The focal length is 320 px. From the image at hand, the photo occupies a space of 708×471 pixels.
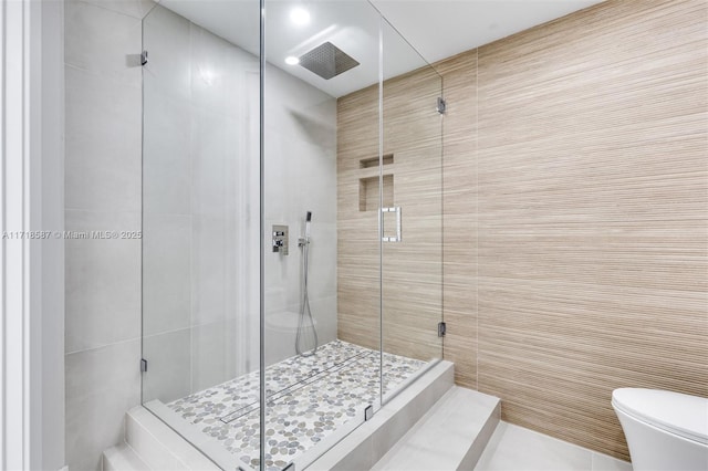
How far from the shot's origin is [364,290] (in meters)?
1.59

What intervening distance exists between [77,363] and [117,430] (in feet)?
1.19

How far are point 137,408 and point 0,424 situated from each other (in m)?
0.69

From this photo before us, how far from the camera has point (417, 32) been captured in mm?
1778

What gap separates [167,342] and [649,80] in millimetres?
2476

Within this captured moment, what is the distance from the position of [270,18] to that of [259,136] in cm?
41

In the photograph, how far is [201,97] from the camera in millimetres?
1274

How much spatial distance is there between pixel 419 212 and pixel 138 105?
1.50m

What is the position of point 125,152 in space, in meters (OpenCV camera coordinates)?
(-1.01, -0.37, 1.39)

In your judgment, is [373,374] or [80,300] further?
[373,374]

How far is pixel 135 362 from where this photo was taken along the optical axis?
1413mm

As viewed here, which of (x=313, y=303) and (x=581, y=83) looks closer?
(x=313, y=303)

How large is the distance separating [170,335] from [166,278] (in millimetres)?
248

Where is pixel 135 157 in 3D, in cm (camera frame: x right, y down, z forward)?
(-99, -35, 142)

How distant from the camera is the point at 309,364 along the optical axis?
51.4 inches

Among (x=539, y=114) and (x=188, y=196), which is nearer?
(x=188, y=196)

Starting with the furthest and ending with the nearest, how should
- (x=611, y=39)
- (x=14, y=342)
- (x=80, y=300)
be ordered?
(x=611, y=39)
(x=80, y=300)
(x=14, y=342)

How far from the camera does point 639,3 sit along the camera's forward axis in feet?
4.86

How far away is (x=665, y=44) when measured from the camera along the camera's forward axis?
143 cm

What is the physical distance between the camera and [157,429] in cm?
126

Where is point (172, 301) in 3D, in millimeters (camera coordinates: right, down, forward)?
(-782, 283, 1355)

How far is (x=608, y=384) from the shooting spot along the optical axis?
1539mm

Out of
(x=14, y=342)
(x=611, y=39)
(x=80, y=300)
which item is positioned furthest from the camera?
(x=611, y=39)
